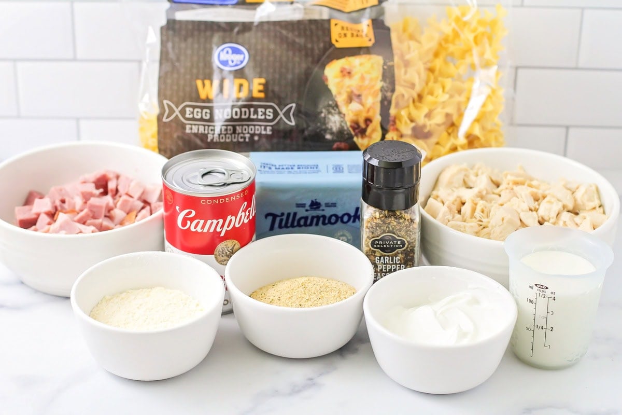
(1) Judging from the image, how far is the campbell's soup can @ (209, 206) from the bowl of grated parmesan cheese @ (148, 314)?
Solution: About 8.5 centimetres apart.
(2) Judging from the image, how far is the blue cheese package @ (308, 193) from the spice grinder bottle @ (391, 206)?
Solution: About 8.8 centimetres apart.
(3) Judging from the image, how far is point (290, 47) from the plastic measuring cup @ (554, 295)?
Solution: About 31.6 centimetres apart.
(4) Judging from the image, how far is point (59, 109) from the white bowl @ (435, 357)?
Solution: About 48.3 centimetres apart.
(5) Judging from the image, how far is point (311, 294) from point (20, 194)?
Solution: About 26.7 centimetres apart.
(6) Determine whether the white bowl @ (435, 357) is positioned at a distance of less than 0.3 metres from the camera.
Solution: No.
